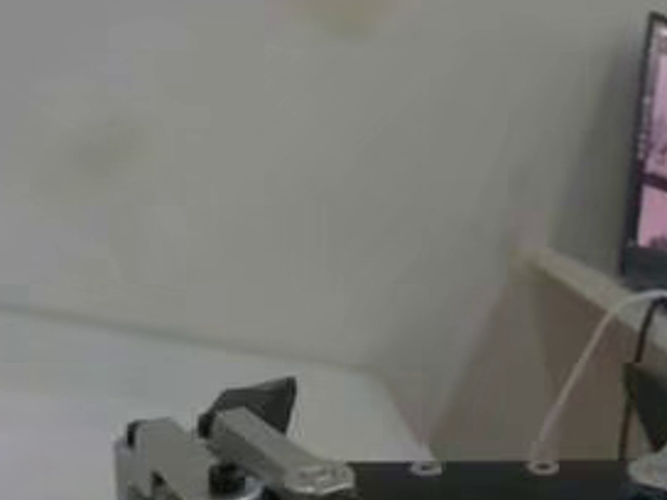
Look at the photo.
Estimate depth: point column 432, row 104. [mm] A rough figure will do.
Along the camera's viewing axis, point column 432, row 104 is 740 mm out.

Estimate depth: point column 609, row 172. [mm] A rough figure will do.
Along the camera's viewing axis, point column 609, row 172 is 795 mm out.

Estimate depth: point column 243, row 371. [mm] A rough figure will do.
Along the camera's viewing axis, point column 243, row 371 is 689 mm out.

Estimate depth: point column 530, row 278. [mm] A rough figure will do.
Along the camera's viewing axis, point column 530, row 278 is 797 mm out.

